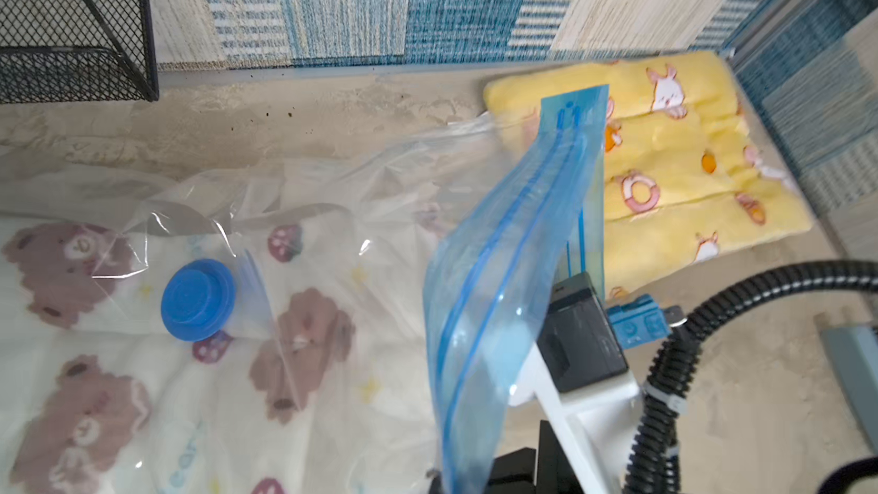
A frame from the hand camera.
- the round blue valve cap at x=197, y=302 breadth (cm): 4.3
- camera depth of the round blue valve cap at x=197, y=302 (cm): 22.7
